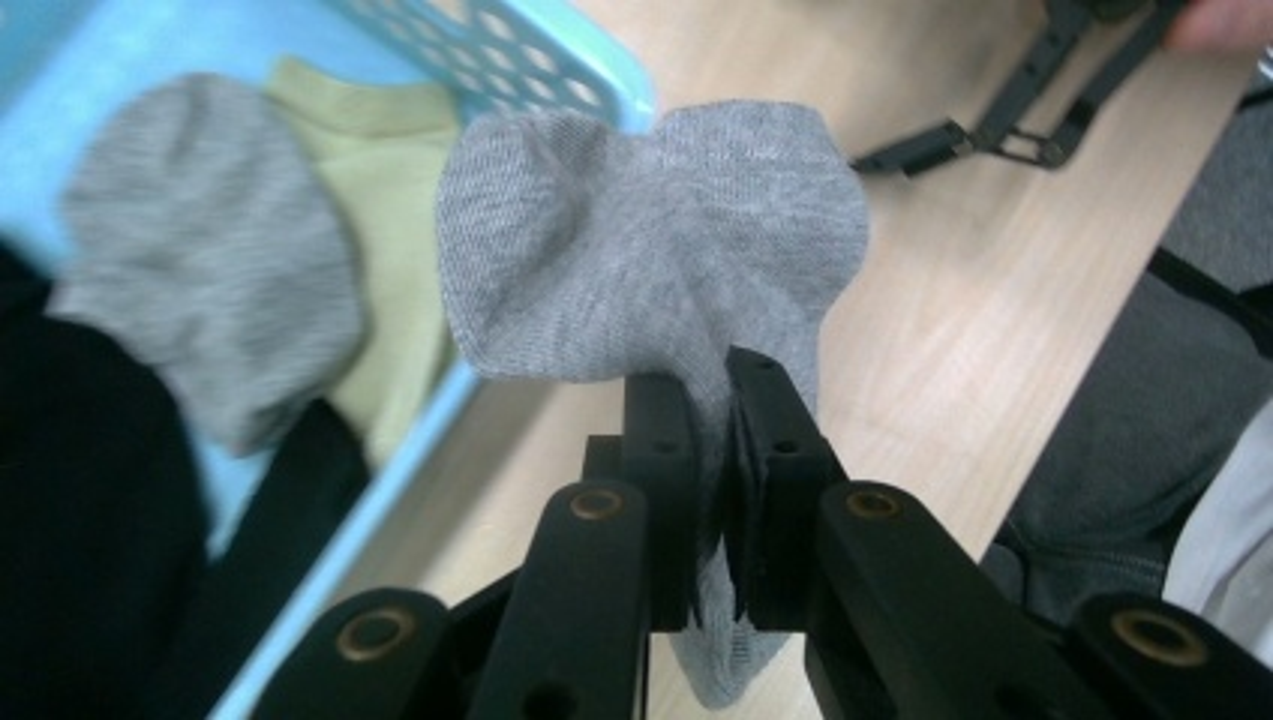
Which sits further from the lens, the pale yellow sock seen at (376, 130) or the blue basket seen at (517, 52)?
The pale yellow sock
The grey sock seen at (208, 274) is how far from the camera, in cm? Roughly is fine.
21 centimetres
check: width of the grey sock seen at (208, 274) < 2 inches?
Nope
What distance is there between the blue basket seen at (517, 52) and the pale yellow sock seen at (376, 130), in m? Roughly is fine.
0.08 metres
